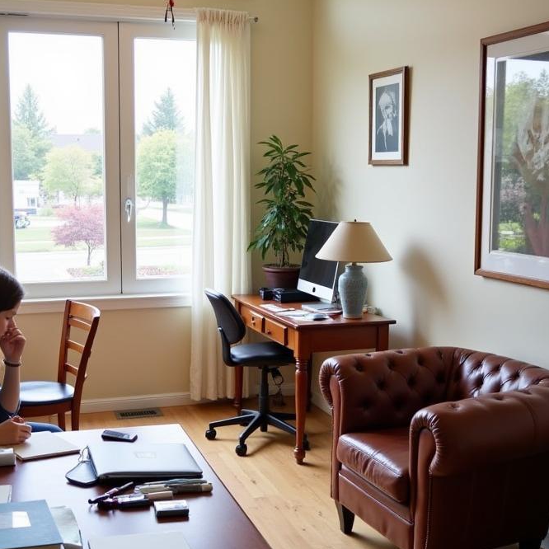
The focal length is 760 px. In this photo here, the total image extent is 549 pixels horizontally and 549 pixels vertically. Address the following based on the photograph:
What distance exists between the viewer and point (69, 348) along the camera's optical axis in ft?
13.3

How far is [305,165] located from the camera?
16.7 feet

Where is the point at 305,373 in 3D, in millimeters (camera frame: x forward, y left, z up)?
(4033, -162, -524)

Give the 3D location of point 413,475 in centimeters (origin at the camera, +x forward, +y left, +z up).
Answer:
(271, -49, -71)

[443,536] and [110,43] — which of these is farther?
[110,43]

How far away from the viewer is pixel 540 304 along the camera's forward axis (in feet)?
10.2

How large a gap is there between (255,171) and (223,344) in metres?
1.24

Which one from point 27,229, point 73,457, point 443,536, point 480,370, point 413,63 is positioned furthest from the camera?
point 27,229

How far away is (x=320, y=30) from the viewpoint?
4.97 meters

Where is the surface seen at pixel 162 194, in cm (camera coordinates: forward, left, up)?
(496, 73, 52)

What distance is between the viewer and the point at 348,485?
10.4 feet

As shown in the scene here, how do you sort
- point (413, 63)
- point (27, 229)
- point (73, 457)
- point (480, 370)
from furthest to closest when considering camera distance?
point (27, 229)
point (413, 63)
point (480, 370)
point (73, 457)

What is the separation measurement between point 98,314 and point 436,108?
6.35 ft

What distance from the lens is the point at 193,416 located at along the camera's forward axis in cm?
483

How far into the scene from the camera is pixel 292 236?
15.6 ft

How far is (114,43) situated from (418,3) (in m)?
1.93

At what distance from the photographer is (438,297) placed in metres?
3.81

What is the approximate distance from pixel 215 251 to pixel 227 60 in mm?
1214

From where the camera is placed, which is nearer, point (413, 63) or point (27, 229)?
point (413, 63)

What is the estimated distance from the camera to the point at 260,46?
496 cm

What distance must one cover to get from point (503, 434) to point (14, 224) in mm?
3241

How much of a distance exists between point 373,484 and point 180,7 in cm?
323
